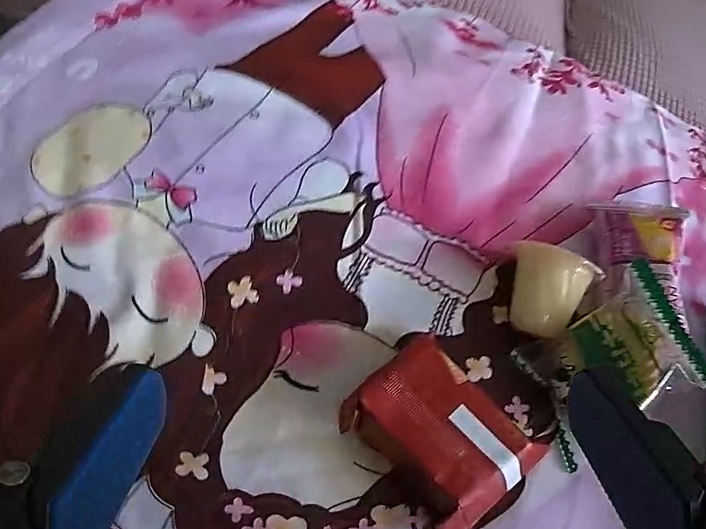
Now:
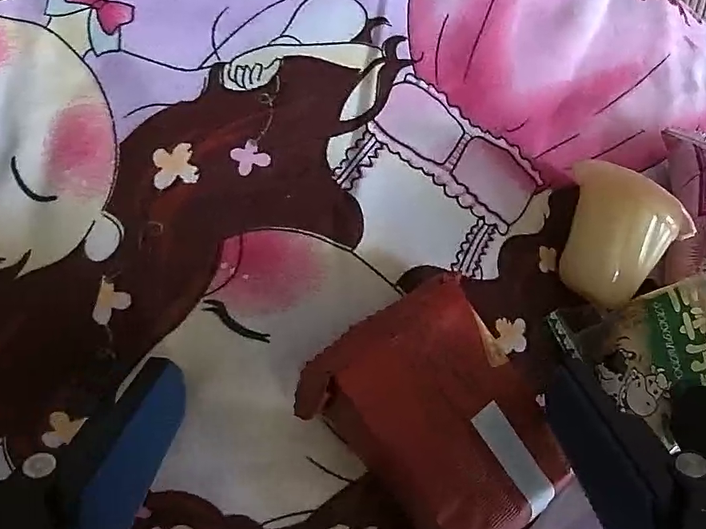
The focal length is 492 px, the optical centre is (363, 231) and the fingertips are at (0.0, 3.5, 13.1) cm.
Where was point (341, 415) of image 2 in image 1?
[370, 431]
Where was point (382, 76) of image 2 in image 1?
[366, 213]
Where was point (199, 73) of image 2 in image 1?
[247, 231]
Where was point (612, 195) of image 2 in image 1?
[535, 263]
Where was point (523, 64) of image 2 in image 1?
[466, 180]
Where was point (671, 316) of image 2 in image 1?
[593, 335]
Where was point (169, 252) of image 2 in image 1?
[248, 345]
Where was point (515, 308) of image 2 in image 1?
[480, 350]
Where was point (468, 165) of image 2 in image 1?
[433, 262]
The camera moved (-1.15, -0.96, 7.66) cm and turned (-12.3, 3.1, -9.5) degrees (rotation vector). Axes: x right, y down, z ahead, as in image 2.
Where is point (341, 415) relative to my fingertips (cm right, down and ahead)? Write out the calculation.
Same point in image 1: (370, 431)
Lens distortion: small
Without the rotation = (370, 431) rotated by (12.3, -3.1, 9.5) degrees = (321, 313)
Disparity in y = 313 - 415 = -102 px
Pixels from centre = 313 - 231 = 82 px
Depth = (focal length · move down - pixels from centre · move ahead) / disparity = (492 · (-0.96) - 82 · 7.66) / (-102) = (-472.32 - 628.12) / (-102) = -1100.44 / (-102) = 10.8 cm
Right of the camera ≈ -0.5 cm
Down from the camera ≈ 4.3 cm
From the fingertips = (right, down, depth) - fingertips = (-0.5, 4.3, 10.8) - (0.0, 3.5, 13.1) = (-0.5, 0.8, -2.3) cm
Would the fingertips close on that exact spot? yes
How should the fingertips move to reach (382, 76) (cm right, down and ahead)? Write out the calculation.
Same point in image 1: (366, 213)
Lens distortion: small
Without the rotation = (366, 213) rotated by (12.3, -3.1, 9.5) degrees = (351, 104)
Disparity in x = 351 - 382 = -31 px
Pixels from centre = 351 - 363 = -12 px
Depth = (focal length · move right - pixels from centre · move ahead) / disparity = (492 · (-1.15) - (-12) · 7.66) / (-31) = (-565.8 - (-91.92)) / (-31) = -473.88 / (-31) = 15.3 cm
Right of the camera ≈ 0.6 cm
Down from the camera ≈ -5.0 cm
From the fingertips = (right, down, depth) - fingertips = (0.6, -5.0, 15.3) - (0.0, 3.5, 13.1) = (0.6, -8.5, 2.2) cm
Would the fingertips close on that exact spot? no
